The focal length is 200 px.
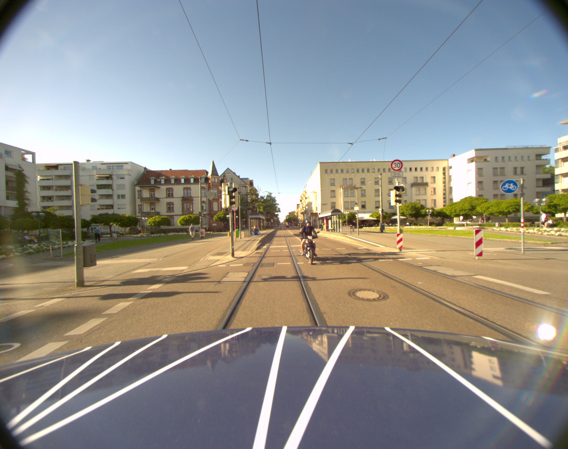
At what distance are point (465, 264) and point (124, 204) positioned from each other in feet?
232

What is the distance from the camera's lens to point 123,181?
55446mm

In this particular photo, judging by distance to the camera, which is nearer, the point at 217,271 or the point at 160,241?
the point at 217,271

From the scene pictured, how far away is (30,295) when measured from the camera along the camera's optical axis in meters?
5.40

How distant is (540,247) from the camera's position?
441 inches

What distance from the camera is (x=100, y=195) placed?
55.7 meters

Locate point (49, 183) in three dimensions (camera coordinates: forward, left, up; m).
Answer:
(54.49, 64.31, 11.83)

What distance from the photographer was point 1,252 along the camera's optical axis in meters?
13.2

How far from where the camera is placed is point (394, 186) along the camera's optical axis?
5593 cm

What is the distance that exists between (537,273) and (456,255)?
129 inches

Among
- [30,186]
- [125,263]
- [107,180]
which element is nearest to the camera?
[125,263]

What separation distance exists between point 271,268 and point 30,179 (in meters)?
64.1

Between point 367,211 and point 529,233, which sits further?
point 367,211

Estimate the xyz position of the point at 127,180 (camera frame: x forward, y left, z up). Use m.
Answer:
(55.41, 43.70, 12.67)

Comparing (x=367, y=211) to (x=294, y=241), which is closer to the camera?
(x=294, y=241)

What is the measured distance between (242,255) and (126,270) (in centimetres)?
504

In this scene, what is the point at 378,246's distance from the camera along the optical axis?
41.4 feet

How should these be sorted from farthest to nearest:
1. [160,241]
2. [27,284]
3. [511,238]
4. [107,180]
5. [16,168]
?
[107,180] > [16,168] > [160,241] > [511,238] > [27,284]

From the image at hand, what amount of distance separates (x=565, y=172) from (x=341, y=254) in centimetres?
5309

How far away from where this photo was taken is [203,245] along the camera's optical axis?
1618 centimetres

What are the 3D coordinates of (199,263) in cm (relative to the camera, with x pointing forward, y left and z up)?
(914, 391, -168)

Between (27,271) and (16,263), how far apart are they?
3.34 metres

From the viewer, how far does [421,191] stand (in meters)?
55.2
